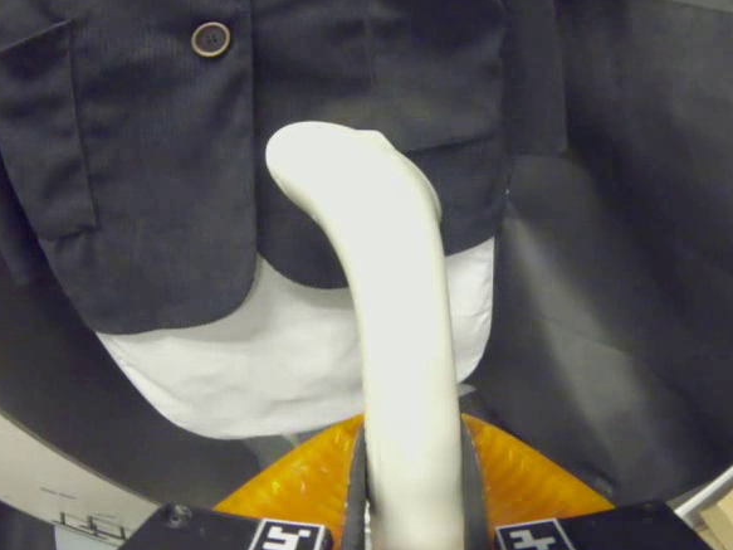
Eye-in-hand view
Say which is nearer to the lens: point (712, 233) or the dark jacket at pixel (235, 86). the dark jacket at pixel (235, 86)
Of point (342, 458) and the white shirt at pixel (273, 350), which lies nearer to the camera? point (342, 458)
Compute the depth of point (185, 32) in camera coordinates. ~16.1 cm
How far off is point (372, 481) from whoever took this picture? ~10.6 cm
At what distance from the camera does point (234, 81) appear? ~18.8 cm
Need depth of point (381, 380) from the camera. ~12.2 cm
